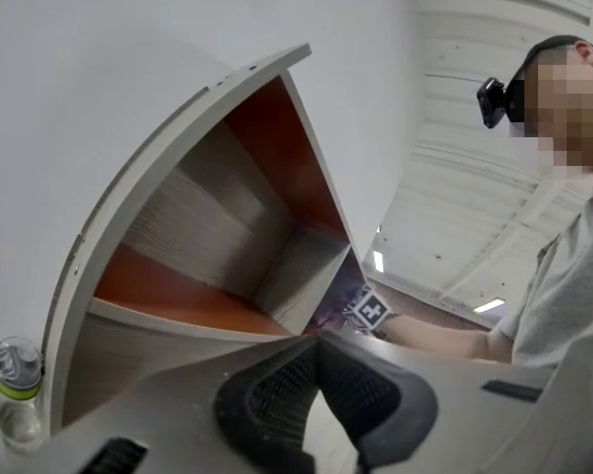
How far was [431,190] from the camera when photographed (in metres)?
2.01

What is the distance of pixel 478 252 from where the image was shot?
225.8 centimetres

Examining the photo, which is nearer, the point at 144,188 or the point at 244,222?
the point at 144,188

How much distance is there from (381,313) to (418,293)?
647.6 centimetres

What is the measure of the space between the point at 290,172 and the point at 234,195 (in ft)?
0.31

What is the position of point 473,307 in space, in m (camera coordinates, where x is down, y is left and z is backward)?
(1.864, -4.735, -3.682)

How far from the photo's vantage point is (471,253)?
241.0 centimetres

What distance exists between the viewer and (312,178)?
240 mm

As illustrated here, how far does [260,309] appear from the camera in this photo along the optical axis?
35.2 centimetres

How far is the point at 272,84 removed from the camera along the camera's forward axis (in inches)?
5.47

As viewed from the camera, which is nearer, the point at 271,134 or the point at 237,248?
the point at 271,134

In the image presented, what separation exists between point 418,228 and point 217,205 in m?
3.37

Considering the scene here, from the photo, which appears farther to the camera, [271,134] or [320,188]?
[320,188]

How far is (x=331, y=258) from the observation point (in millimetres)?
357

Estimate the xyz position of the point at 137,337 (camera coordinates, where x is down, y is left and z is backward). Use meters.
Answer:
(0.148, 0.239, -0.213)

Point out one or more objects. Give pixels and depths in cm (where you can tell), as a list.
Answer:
- clear water bottle (16, 389)
- shelf (211, 240): 27.7 cm

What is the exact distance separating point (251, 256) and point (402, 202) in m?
2.81

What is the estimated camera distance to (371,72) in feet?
1.51
